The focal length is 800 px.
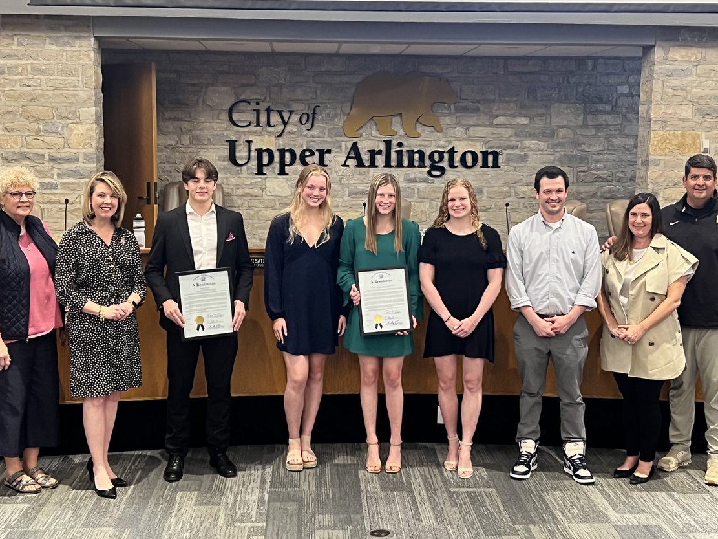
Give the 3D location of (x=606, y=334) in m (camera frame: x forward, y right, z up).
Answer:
(4.03, 1.25, -0.33)

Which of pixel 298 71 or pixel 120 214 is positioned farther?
pixel 298 71

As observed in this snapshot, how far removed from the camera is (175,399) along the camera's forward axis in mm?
3963

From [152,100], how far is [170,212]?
3.28m

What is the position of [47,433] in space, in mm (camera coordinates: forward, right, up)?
(3826, -1492, -786)

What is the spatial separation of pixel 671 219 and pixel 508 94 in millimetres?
4011

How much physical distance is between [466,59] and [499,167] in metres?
1.10

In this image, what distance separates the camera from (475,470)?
4.19 metres

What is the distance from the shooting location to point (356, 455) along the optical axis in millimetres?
4415

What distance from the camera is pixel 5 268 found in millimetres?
3624

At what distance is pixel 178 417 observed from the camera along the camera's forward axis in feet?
13.1

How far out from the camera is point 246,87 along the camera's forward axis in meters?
7.67

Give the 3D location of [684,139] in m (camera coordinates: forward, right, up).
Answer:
(6.22, 2.54, 1.02)

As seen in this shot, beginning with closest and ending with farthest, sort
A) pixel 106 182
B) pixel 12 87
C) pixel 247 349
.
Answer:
pixel 106 182, pixel 247 349, pixel 12 87

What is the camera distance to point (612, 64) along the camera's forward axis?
25.9 feet

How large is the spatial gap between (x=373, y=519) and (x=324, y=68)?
5169mm

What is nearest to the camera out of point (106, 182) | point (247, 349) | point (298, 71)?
point (106, 182)

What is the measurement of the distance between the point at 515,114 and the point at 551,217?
13.6 feet

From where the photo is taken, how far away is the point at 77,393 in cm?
368

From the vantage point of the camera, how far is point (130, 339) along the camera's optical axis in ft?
12.6

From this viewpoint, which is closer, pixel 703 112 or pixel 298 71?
pixel 703 112

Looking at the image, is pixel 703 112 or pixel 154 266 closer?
pixel 154 266

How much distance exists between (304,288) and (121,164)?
369 cm
